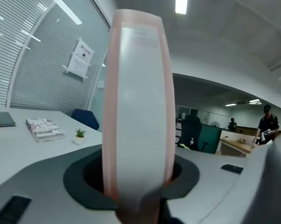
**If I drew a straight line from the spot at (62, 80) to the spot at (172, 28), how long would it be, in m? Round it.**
3.20 m

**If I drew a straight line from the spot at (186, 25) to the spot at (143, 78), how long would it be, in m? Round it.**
3.53 m

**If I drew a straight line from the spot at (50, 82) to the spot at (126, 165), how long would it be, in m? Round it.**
1.13 m

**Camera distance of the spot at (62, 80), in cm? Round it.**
77 cm

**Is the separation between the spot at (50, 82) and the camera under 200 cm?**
yes

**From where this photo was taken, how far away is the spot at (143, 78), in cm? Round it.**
7 cm

